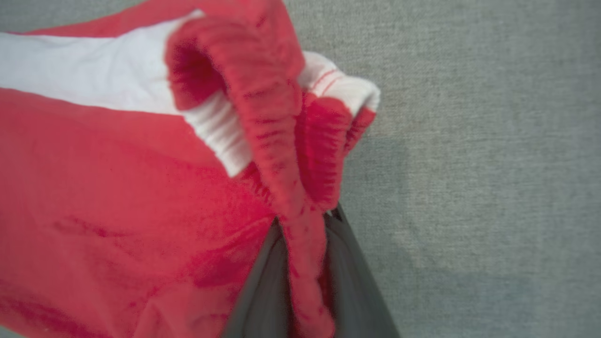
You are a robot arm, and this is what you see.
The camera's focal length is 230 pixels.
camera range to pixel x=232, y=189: 11.0 centimeters
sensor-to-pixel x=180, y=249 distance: 11.7 centimeters
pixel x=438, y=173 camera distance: 10.2 centimeters
